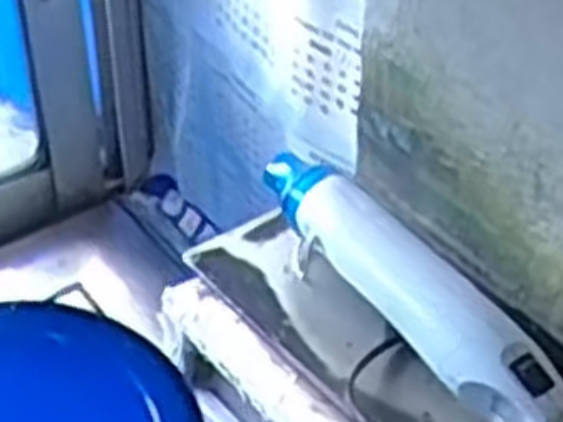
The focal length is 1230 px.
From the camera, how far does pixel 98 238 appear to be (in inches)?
41.37

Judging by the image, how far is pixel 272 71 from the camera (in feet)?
2.730

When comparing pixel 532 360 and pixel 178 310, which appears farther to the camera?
pixel 178 310

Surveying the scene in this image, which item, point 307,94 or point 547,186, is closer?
point 547,186

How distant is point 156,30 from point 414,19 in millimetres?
394

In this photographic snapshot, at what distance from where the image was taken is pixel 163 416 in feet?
1.228

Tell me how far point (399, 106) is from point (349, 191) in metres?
0.063

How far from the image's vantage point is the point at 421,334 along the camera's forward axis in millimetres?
610

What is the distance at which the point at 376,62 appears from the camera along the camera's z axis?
0.684 metres

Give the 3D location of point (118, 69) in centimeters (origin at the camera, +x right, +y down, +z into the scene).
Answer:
(-13.1, -11.4, 103.0)

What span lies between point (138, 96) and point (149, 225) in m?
0.109

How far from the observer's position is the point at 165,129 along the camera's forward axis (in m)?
1.043

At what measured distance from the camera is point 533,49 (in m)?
0.571

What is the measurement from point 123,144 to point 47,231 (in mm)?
96

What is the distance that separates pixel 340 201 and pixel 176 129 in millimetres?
387

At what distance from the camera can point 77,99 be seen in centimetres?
103.3

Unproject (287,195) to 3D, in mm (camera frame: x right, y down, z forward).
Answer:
(3, -9, 678)

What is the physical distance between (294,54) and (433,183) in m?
0.159

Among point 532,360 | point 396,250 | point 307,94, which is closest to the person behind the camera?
point 532,360

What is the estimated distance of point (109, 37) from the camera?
3.334 ft

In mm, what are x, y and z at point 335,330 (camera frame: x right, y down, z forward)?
(29, 63, 649)

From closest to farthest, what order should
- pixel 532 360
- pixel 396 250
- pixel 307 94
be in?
pixel 532 360, pixel 396 250, pixel 307 94
